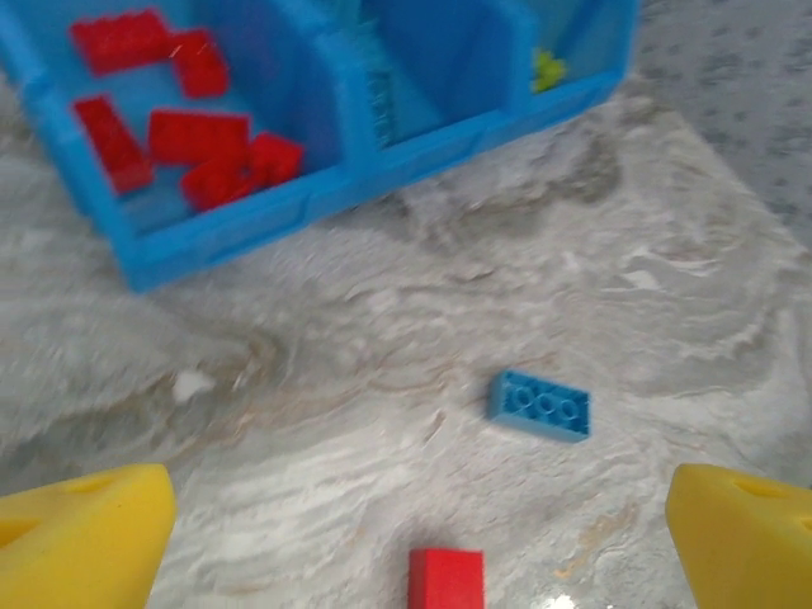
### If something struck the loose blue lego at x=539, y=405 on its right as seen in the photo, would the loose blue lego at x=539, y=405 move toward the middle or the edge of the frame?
the middle

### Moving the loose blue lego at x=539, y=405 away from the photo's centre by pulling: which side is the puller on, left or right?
right

